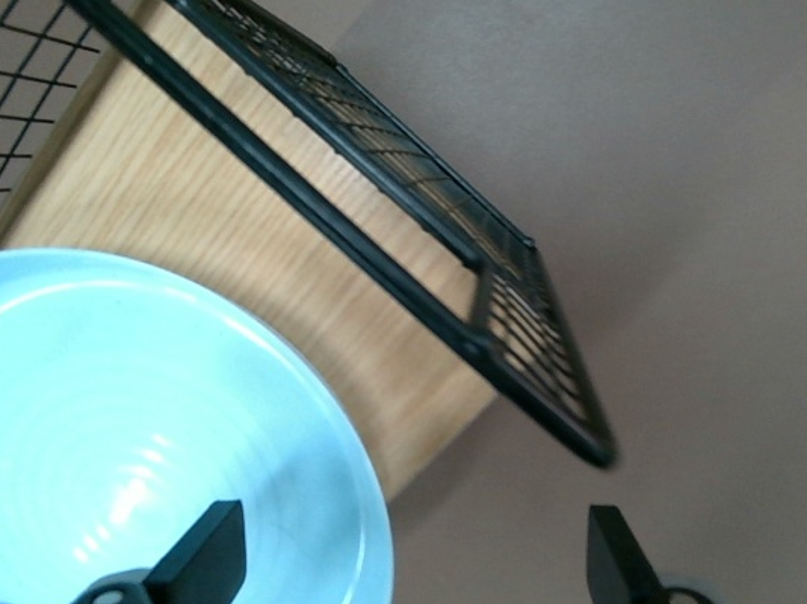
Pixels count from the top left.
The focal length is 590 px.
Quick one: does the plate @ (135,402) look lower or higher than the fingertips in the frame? Higher.
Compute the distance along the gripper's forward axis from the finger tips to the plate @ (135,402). 0.025 metres.
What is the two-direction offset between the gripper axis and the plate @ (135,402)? Left by 0.093 metres, up by 0.027 metres.
